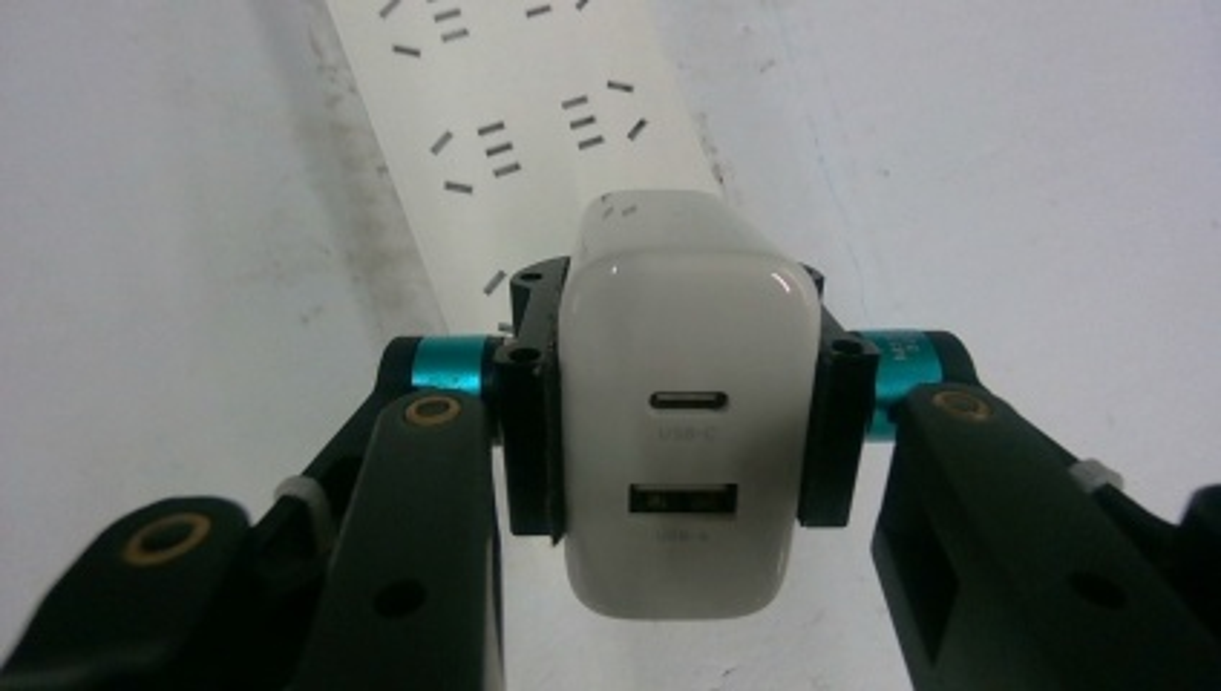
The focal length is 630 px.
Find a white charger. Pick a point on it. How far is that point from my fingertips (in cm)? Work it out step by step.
Where the fingertips would meet: at (659, 381), depth ≈ 11.2 cm
White charger: at (689, 303), depth ≈ 7.9 cm
Ahead = object depth − fingertip depth = 7.9 − 11.2 = -3.3 cm
Right of the fingertips ≈ 0.1 cm
Down from the fingertips ≈ -1.2 cm
Distance = √(ahead² + right² + down²) = √((-3.3)² + 0.1² + (-1.2)²) = 3.5 cm
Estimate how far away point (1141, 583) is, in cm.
5.1
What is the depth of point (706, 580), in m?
0.093
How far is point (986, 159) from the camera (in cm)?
22.9
